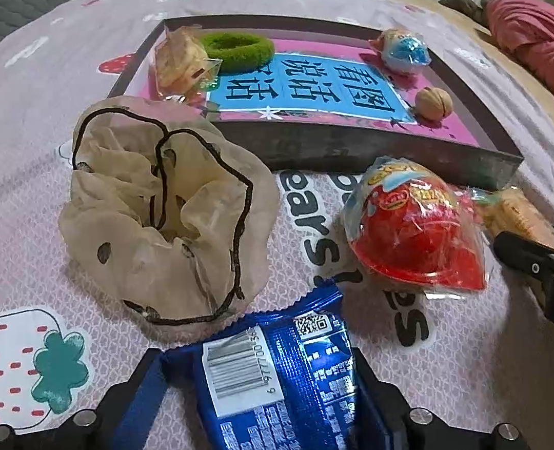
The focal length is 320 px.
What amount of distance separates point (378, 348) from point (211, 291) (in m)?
0.07

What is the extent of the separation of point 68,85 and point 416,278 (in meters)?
0.32

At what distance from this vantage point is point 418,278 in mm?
102

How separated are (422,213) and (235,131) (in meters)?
0.11

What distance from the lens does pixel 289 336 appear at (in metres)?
0.10

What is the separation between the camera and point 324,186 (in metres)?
0.18

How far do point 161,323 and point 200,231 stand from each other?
0.126ft

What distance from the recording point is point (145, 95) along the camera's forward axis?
224 mm

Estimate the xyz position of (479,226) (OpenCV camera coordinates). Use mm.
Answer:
(131, -4, 176)

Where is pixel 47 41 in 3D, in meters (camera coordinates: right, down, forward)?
(-0.337, -0.303, 0.331)

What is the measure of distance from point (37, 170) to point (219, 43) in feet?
0.69

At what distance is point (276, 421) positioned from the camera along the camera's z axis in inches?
3.18

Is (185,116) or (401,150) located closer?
(185,116)

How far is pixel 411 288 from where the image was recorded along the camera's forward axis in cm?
10.7

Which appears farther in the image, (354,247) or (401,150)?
(401,150)

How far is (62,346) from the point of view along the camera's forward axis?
0.336 feet

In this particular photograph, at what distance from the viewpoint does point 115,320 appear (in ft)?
0.37

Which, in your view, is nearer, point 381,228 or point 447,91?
point 381,228

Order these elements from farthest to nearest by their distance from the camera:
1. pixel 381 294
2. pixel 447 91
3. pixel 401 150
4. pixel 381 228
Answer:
pixel 447 91 > pixel 401 150 > pixel 381 294 > pixel 381 228

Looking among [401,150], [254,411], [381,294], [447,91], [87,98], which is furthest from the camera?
[447,91]

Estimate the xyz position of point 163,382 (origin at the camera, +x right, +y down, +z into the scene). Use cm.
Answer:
(-4.0, 5.4, 9.6)

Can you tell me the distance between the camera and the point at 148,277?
111 mm
